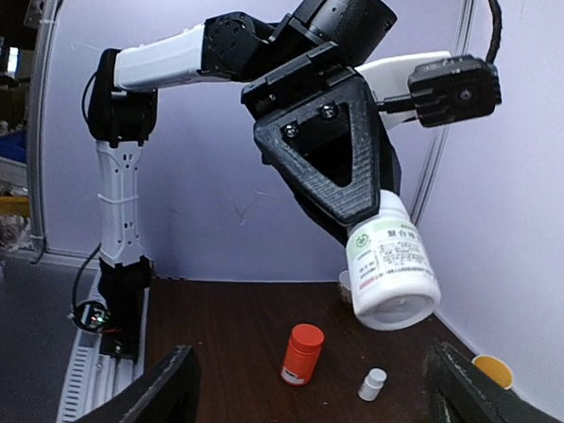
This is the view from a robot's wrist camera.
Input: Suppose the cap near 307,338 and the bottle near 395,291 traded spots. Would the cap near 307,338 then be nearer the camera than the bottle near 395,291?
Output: Yes.
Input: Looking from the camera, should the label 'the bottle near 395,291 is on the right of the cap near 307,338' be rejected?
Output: No.
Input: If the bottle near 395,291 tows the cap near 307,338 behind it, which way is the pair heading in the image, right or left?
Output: Right.
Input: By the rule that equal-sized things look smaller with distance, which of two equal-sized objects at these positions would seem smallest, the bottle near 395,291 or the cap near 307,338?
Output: The cap.
